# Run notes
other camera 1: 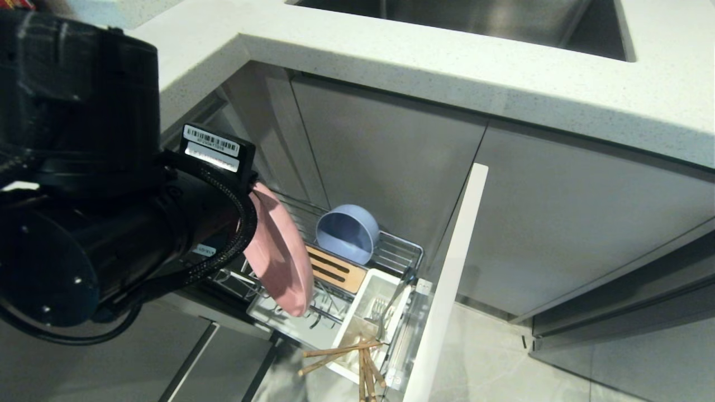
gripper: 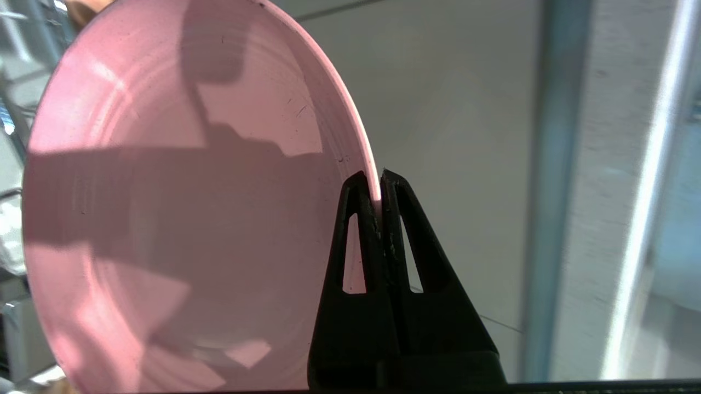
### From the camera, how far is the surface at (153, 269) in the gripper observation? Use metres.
0.206 metres

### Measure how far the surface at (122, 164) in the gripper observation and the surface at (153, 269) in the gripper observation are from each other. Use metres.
0.062 metres

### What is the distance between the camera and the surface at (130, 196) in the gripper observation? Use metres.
0.202 metres

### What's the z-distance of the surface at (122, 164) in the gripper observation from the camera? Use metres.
0.197 metres

